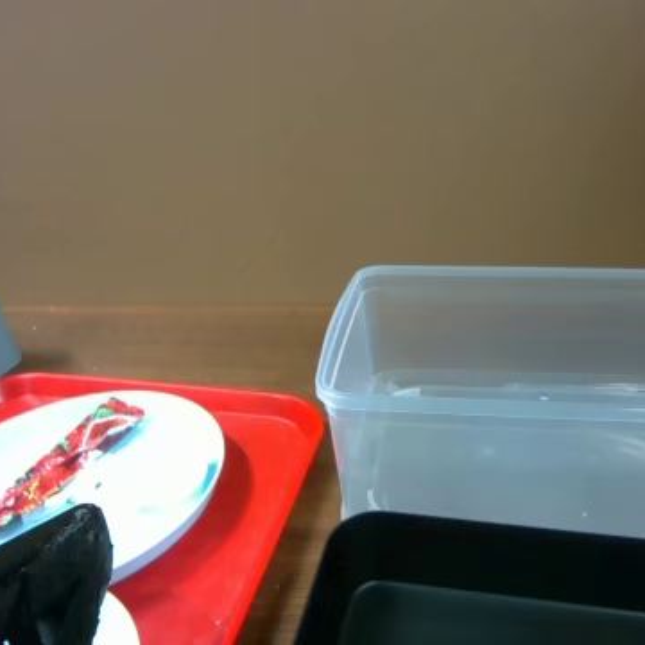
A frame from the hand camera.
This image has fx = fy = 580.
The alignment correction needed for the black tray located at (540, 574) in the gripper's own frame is 0.07 metres to the right and 0.16 metres down.
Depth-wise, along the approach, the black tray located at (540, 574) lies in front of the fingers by 0.14 metres.
